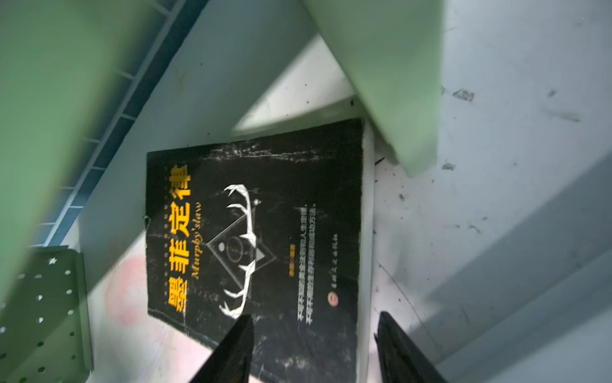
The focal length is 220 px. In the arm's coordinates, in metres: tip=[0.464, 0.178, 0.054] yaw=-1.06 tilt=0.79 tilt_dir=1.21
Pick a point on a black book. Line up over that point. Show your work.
Black book: pixel (265, 232)
Going straight down, the gripper lands at: (331, 306)
Offset right in the picture ~ -0.048 m
Offset up in the picture ~ 0.035 m
Picture right, in the arm's axes = (cos(yaw), sin(yaw)) = (cos(-1.06), sin(-1.06)) = (0.489, -0.872)
Picture up, in the arm's axes = (-sin(yaw), cos(yaw)) = (0.872, 0.489)
Move = offset right * picture right + offset up * picture up = -0.048 * (0.489, -0.872) + 0.035 * (0.872, 0.489) = (0.007, 0.059) m
Target = tip + move = (0.464, 0.178) + (0.007, 0.059) = (0.471, 0.237) m
Distance to move = sqrt(0.007**2 + 0.059**2) = 0.059 m
Lined up before the move (within 0.02 m)? 0.059 >= 0.02, so no
